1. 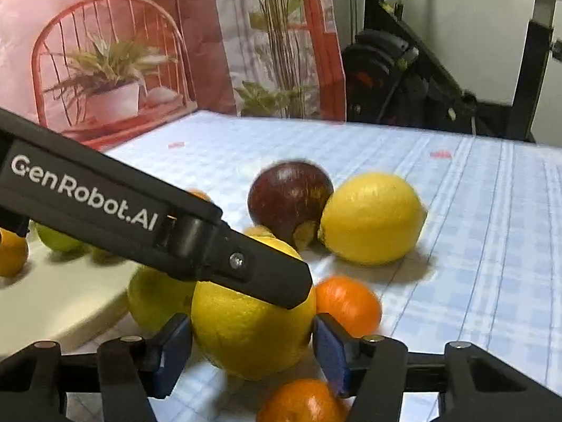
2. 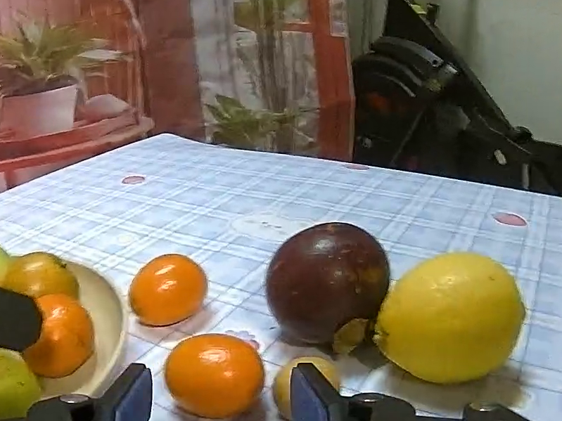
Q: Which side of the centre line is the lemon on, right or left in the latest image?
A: Right.
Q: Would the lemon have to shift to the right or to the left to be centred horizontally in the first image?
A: Left.
